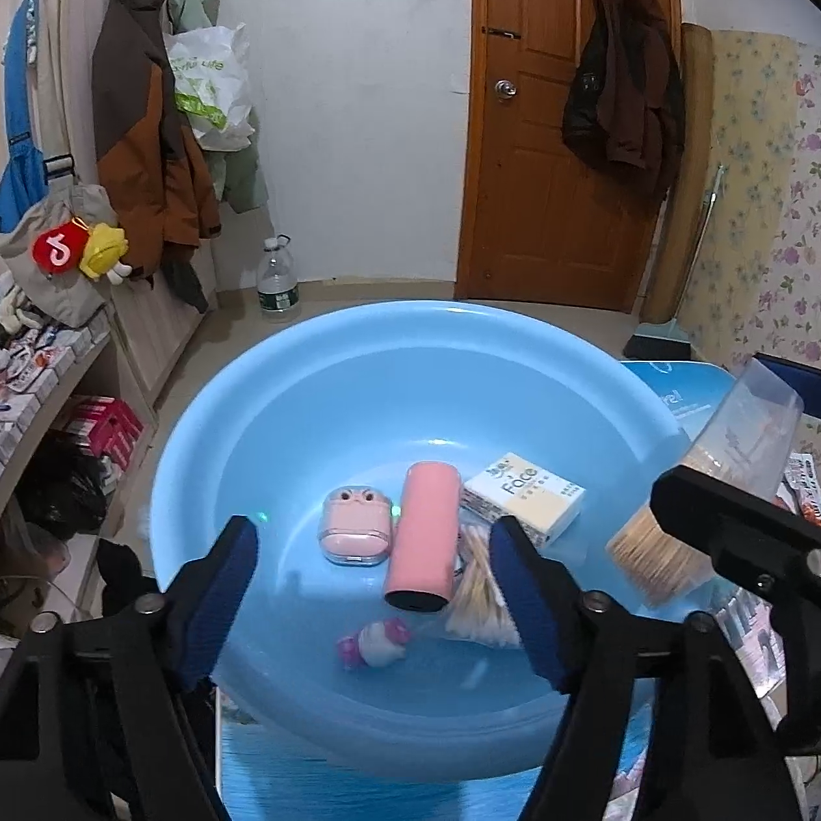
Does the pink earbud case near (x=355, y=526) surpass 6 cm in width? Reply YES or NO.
NO
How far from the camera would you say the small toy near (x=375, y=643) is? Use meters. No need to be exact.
0.17 m
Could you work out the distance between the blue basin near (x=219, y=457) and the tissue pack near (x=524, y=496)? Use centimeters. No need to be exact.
17 cm
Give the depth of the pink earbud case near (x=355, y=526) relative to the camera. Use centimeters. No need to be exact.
21 cm
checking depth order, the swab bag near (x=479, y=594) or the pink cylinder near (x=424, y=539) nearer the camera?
the swab bag
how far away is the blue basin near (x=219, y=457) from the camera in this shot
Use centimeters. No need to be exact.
19 cm
